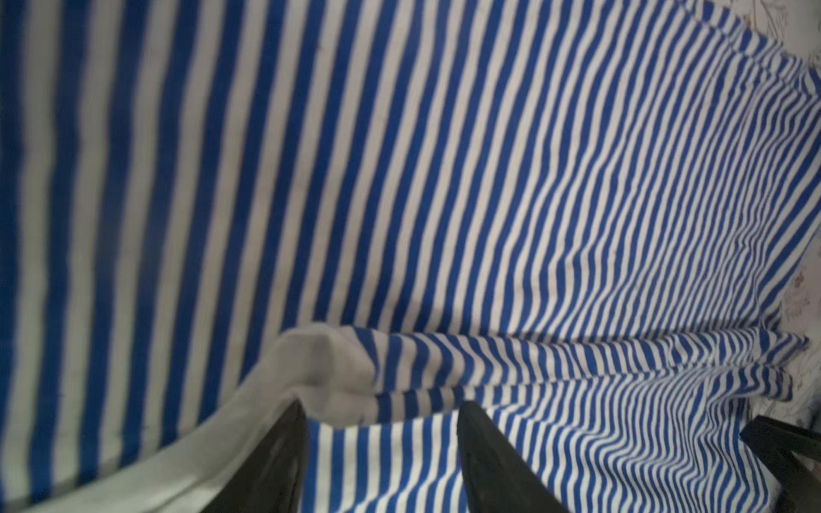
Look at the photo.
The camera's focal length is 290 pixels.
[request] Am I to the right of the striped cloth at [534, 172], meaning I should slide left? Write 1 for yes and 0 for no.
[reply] 0
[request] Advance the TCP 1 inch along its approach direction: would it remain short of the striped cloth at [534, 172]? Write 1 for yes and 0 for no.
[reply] 1
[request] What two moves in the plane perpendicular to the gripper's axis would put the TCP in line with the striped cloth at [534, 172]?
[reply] right 0.060 m, up 0.064 m
